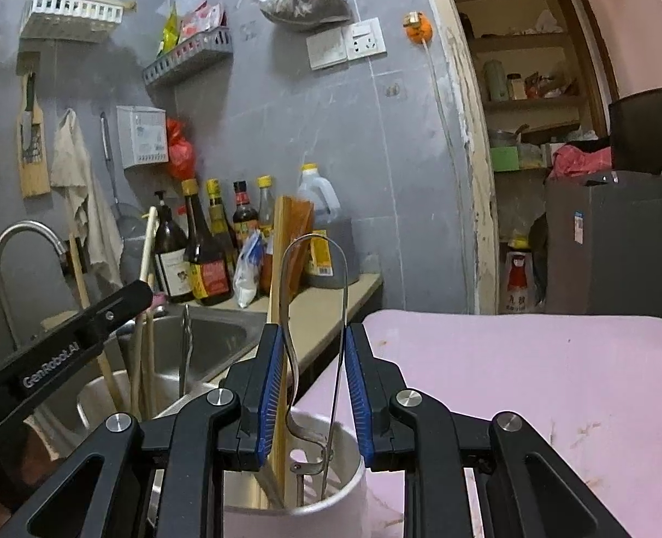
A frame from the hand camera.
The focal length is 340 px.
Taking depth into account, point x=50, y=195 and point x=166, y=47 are 47.9 centimetres apart.
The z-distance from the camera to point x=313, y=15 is 54.6 centimetres.
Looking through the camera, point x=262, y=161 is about 76.9 centimetres away.
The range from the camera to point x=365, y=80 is 61.3 centimetres.
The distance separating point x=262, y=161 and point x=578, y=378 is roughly 75.7 centimetres.
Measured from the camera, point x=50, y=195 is 52.0 centimetres away.
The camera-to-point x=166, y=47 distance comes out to 65.6 centimetres.
